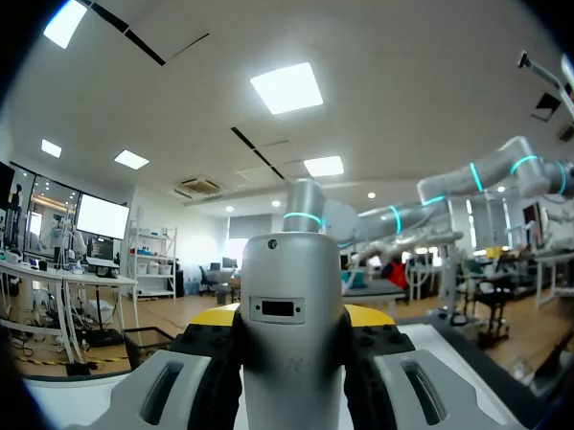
### The probe at pixel (x=291, y=338) or point (x=374, y=54), which one's closer? Reply in plain English.
Pretty sure it's the probe at pixel (x=291, y=338).

### What's the z-distance of point (x=296, y=243) from the camera (meters)? Reply in plain English.
About 0.09 m.

### Which is nearer in depth, point (x=312, y=108) or point (x=376, y=134)? Reply in plain English.
I'd say point (x=312, y=108).

### I need to know: is point (x=255, y=340) nearer the camera than point (x=142, y=151) is?
Yep.

### Judging from the image, how far is point (x=142, y=151) from the probe at pixel (x=291, y=338) (meters)? Reply in plain English.
It comes to 3.73 m.

### Give me the depth of point (x=251, y=165). Use meters. Reply in plain English.
Somewhere near 3.44 m.

### What's the length of the vector from point (x=255, y=340) to point (x=312, y=108) (meters)? Reply in plain English.
About 2.40 m.

